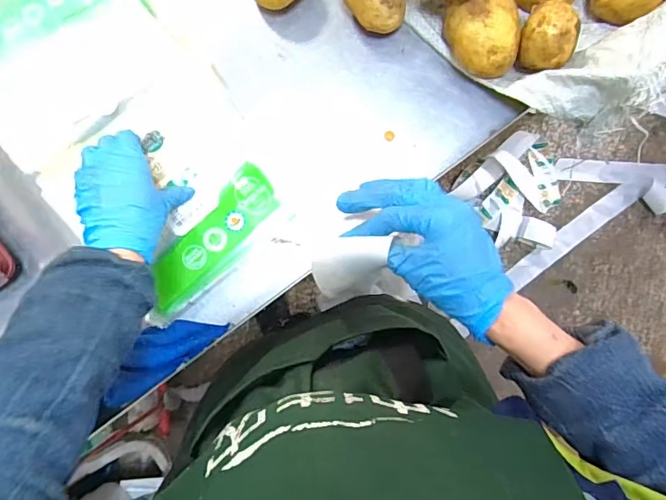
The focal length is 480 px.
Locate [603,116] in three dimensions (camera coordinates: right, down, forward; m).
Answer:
(0.291, -0.143, 0.508)

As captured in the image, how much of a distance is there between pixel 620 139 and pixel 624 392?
1.179 metres

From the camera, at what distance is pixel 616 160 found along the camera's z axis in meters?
1.284

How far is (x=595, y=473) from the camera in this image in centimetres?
35.0

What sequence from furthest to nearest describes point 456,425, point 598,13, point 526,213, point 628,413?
point 526,213
point 598,13
point 628,413
point 456,425

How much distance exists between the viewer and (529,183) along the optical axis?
1.281 m

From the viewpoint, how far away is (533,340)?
344 millimetres

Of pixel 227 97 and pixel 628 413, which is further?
pixel 227 97

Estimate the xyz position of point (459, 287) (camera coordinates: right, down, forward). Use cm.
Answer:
(9.2, 2.7, 34.9)

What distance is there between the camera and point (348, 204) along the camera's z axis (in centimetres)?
41.0

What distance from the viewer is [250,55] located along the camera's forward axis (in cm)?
53.7

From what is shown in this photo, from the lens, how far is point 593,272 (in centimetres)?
128.5

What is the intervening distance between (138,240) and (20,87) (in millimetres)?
250

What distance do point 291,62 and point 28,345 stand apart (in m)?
0.377

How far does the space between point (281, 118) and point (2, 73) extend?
302 mm

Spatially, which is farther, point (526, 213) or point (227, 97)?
point (526, 213)

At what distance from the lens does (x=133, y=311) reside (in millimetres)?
410

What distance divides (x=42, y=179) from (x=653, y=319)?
1.427 m

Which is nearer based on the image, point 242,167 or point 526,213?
point 242,167

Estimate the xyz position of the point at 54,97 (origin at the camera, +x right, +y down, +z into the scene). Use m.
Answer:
(-0.300, -0.164, 0.523)

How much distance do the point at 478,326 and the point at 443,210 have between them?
0.088m

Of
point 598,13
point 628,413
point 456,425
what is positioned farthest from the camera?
point 598,13

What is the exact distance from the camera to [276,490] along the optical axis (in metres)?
0.245
